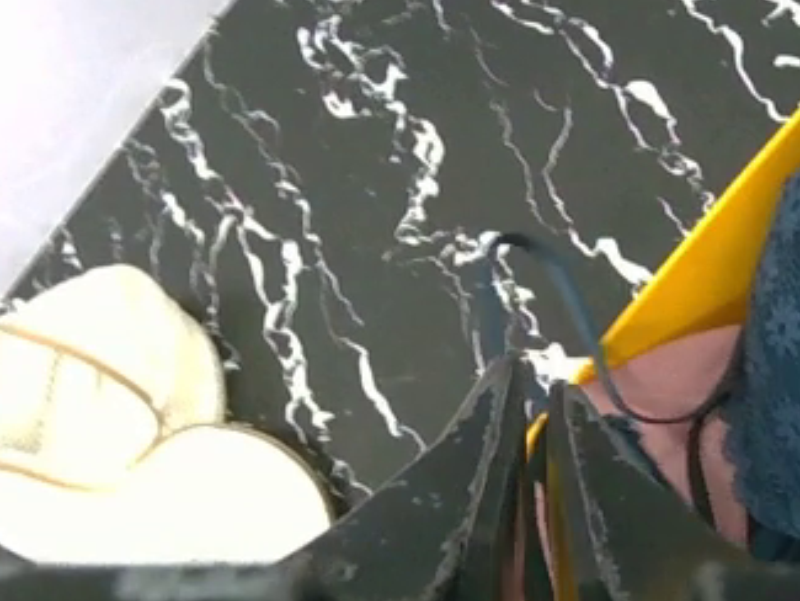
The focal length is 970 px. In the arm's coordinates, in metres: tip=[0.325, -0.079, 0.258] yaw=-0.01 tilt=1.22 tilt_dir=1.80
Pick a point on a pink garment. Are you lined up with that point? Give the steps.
Pink garment: pixel (673, 375)
Spot straight below the gripper: (789, 458)
Offset right in the picture ≈ -0.041 m
Offset up in the picture ≈ 0.029 m
Picture right, in the arm's axes = (cos(yaw), sin(yaw)) = (cos(-0.01), sin(-0.01)) = (1.000, -0.010)
Picture up, in the arm's axes = (-sin(yaw), cos(yaw)) = (0.010, 1.000)
Move = offset right × picture right + offset up × picture up = -0.041 × (1.000, -0.010) + 0.029 × (0.010, 1.000) = (-0.041, 0.029) m
New position = tip + move = (0.325, -0.079) + (-0.041, 0.029) = (0.284, -0.050) m
Length of the move = √((-0.041)² + 0.029²) = 0.050 m
Lined up (within 0.02 m)? 0.050 ≥ 0.02, so no
